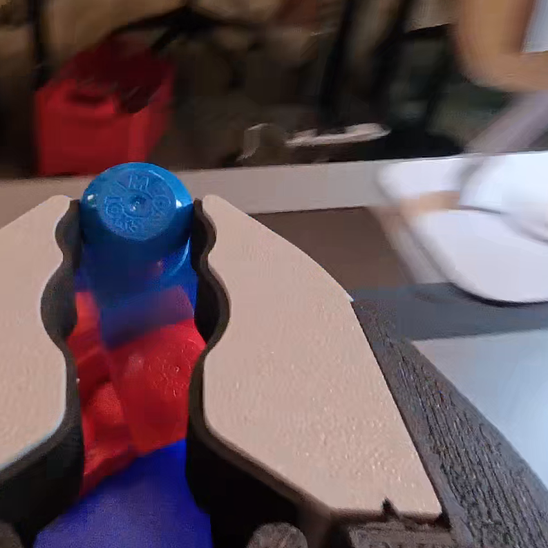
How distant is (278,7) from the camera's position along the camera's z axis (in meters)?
2.851

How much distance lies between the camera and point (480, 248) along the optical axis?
46.0 centimetres

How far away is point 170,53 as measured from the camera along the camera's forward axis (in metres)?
2.311

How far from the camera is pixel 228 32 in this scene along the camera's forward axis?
8.246 feet

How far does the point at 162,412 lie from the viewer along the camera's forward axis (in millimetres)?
152

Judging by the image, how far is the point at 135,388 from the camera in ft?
0.490

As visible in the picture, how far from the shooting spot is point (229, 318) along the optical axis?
0.302ft

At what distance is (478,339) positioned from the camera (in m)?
0.400

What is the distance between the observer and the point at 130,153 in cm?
154.6
